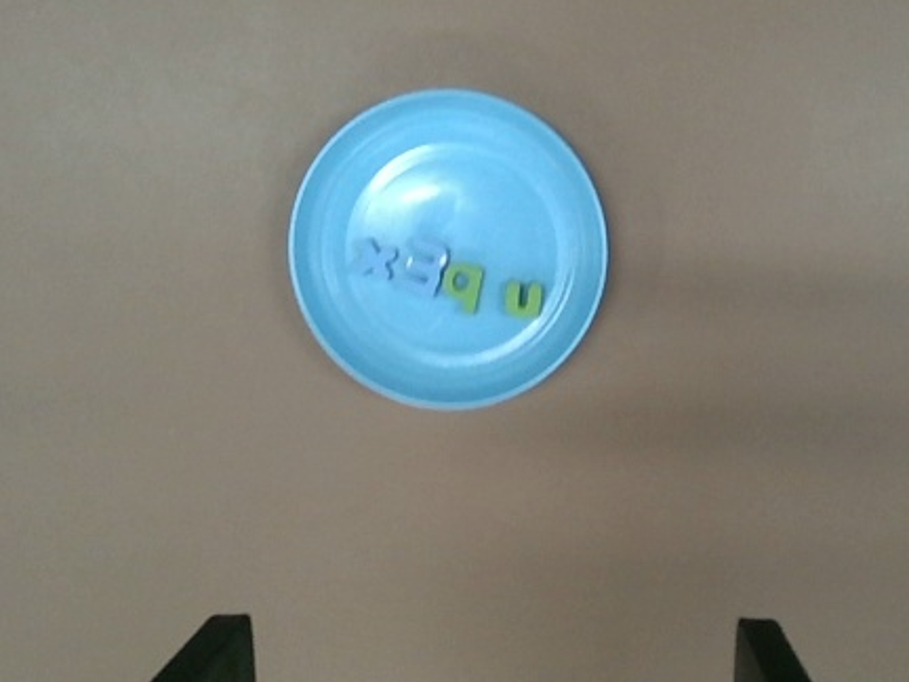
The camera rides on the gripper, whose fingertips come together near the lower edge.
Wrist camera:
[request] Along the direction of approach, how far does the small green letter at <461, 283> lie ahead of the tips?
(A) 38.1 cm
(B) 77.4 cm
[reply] A
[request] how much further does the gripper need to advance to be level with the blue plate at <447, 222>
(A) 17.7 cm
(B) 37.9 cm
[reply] B
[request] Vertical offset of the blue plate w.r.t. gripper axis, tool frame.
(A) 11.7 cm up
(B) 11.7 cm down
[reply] A
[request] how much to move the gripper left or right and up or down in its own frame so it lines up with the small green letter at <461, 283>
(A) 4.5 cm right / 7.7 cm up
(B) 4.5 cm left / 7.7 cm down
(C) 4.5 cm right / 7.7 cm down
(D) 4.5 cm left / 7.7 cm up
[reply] D
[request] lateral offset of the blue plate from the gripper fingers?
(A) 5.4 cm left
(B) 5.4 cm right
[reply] A
